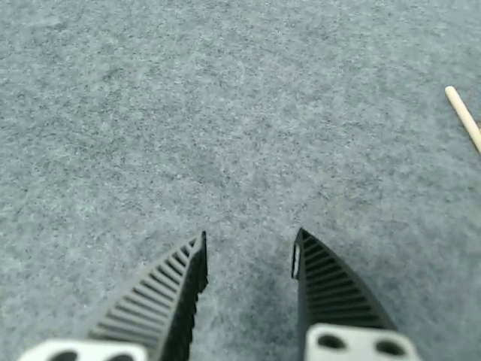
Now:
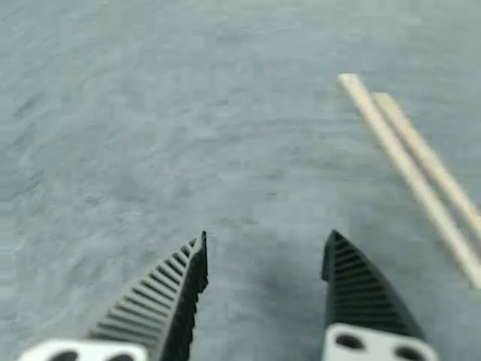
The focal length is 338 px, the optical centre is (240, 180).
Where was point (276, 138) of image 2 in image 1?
[372, 145]
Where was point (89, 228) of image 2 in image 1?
[162, 204]
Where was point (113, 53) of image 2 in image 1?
[207, 34]
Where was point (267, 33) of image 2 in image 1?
[370, 35]
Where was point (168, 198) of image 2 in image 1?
[247, 188]
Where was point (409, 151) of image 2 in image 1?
out of view
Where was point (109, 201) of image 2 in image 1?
[186, 180]
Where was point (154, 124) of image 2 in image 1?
[240, 110]
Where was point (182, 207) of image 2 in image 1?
[260, 200]
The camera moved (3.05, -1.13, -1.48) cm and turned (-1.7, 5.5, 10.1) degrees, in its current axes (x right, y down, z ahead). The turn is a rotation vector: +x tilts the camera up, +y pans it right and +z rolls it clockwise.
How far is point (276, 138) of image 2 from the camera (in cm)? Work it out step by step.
Same point in image 1: (372, 145)
Lens distortion: small
Without the rotation = (372, 145) rotated by (1.7, -5.5, -10.1) degrees = (328, 117)
Shift in x = 328 - 276 = 52 px
Pixels from centre = 328 - 240 = 88 px
Depth = (focal length * move right - pixels from centre * move ahead) / shift = (338 * 3.05 - 88 * (-1.48)) / 52 = (1030.9 - (-130.24)) / 52 = 1161.14 / 52 = 22.3 cm
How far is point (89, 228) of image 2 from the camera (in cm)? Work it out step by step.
Same point in image 1: (162, 204)
Lens distortion: small
Without the rotation = (162, 204) rotated by (1.7, -5.5, -10.1) degrees = (132, 211)
Shift in x = 132 - 89 = 43 px
Pixels from centre = 132 - 240 = -108 px
Depth = (focal length * move right - pixels from centre * move ahead) / shift = (338 * 3.05 - (-108) * (-1.48)) / 43 = (1030.9 - 159.84) / 43 = 871.06 / 43 = 20.3 cm
